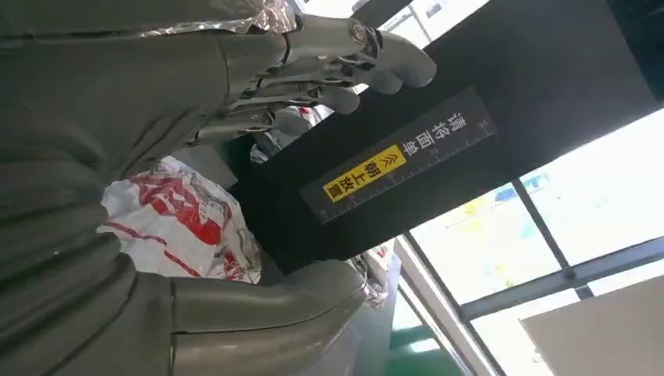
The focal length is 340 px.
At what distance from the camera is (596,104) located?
0.896 ft

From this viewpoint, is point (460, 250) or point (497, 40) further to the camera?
point (460, 250)

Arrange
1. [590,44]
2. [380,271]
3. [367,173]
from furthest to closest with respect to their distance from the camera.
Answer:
[380,271] → [367,173] → [590,44]

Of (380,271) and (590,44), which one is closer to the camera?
(590,44)

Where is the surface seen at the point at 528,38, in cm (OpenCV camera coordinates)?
(15.5, -12.3, 27.1)

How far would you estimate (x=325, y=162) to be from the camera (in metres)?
0.37

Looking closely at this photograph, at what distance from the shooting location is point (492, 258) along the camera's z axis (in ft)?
7.33

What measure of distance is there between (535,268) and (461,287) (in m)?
0.49

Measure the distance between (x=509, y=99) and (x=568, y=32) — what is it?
2.46 inches

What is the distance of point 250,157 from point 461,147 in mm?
337

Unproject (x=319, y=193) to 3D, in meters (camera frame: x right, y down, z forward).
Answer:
(-0.022, 0.005, 0.385)

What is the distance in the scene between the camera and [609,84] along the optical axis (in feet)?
0.87

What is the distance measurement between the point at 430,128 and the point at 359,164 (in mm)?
82

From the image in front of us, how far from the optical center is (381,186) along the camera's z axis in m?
0.36

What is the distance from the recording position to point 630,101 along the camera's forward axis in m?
0.27

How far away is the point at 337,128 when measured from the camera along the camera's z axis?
1.146 ft

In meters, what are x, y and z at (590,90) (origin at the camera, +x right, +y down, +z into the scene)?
(0.206, -0.081, 0.271)

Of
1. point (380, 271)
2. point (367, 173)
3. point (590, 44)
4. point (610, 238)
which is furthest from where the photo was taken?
point (610, 238)

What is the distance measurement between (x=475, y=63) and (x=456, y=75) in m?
0.02

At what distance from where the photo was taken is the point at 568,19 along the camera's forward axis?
10.19 inches

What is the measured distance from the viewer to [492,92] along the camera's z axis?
0.29 metres

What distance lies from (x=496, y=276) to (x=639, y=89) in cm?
225.4

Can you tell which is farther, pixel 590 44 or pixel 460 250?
pixel 460 250
